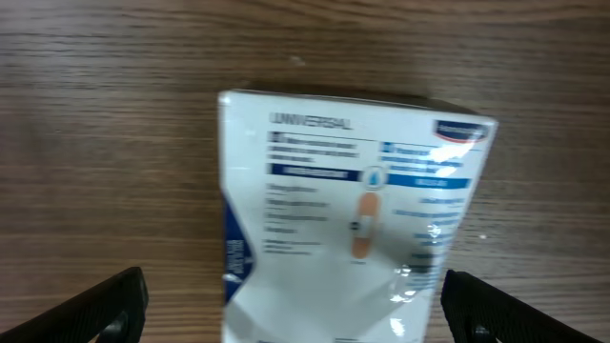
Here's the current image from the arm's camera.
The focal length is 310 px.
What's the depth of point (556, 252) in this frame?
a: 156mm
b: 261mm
a
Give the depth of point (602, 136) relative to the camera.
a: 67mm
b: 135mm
b
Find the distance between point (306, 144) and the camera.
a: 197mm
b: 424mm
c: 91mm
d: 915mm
c
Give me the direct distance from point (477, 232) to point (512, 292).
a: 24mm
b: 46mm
b
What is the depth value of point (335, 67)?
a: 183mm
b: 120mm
b
